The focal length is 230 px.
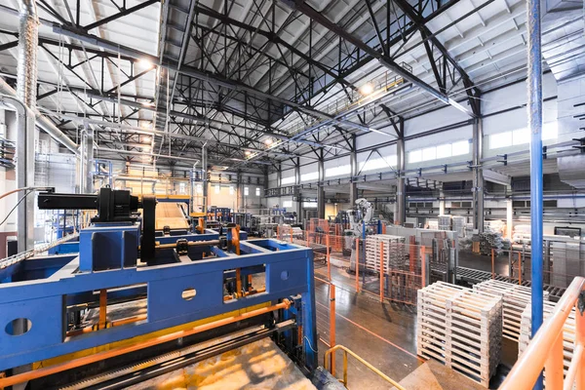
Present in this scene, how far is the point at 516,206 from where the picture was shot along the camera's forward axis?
758 inches

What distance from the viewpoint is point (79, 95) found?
963 centimetres

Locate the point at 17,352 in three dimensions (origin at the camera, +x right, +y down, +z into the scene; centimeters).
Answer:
(-153, 88, 126)

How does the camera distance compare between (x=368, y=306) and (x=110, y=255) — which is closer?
(x=110, y=255)

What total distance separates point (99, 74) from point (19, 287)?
34.7ft

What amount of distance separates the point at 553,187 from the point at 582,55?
15.5m

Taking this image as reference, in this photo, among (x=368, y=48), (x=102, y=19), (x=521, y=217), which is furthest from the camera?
(x=521, y=217)

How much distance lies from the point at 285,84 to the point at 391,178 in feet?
34.1

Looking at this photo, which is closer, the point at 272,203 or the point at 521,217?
the point at 521,217

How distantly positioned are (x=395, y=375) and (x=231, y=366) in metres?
3.80

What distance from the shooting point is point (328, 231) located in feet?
51.5

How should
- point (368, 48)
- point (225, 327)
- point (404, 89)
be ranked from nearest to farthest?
point (225, 327) < point (368, 48) < point (404, 89)

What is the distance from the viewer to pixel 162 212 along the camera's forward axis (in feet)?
24.4

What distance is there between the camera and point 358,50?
980 centimetres

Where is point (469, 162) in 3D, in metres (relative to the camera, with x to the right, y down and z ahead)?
(10.33, -1.91, 13.20)

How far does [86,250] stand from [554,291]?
11648mm

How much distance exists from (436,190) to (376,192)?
246 inches

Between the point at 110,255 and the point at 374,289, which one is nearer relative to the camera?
the point at 110,255

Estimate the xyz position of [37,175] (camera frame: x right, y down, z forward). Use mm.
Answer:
(-11625, -867, 10312)

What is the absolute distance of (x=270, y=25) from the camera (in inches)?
369

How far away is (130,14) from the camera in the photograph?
5625 mm

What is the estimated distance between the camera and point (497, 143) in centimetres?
1239

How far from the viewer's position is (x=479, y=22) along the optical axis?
843 cm
